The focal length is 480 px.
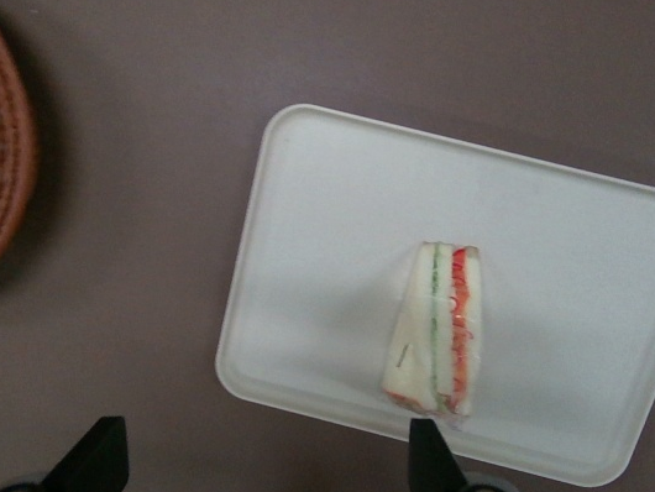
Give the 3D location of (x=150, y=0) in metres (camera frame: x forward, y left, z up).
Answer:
(0.402, 0.148, 0.205)

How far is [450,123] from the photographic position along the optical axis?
40.4 centimetres

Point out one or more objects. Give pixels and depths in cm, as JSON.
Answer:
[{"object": "tray", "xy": [316, 265], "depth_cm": 42.1}]

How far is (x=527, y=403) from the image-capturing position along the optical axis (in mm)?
428

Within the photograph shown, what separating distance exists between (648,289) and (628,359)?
62 millimetres

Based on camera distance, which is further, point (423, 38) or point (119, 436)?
point (423, 38)

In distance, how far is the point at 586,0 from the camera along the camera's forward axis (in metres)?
0.39

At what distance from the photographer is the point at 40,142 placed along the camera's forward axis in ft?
1.37

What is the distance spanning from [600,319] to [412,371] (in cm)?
17.9

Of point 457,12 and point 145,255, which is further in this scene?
point 145,255

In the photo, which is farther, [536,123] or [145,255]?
[145,255]

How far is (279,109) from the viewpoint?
409 mm

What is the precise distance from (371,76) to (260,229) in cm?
15.8

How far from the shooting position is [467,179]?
0.41 meters

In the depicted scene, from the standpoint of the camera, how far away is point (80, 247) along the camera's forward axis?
0.43 metres

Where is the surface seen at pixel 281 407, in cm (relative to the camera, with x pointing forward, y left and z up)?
(43.6, 4.3, -15.0)

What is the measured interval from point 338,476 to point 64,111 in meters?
0.41

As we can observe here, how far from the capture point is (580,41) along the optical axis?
393 millimetres
